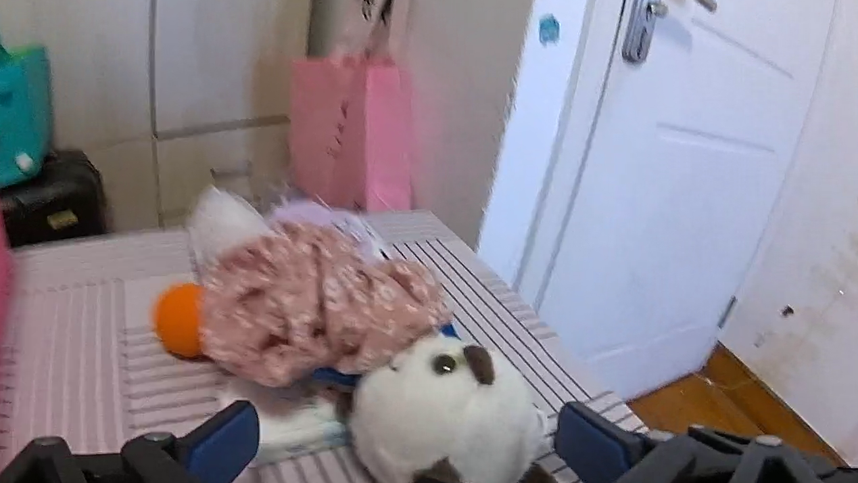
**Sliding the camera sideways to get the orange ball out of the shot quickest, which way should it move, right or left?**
right

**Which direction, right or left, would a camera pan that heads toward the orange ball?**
left

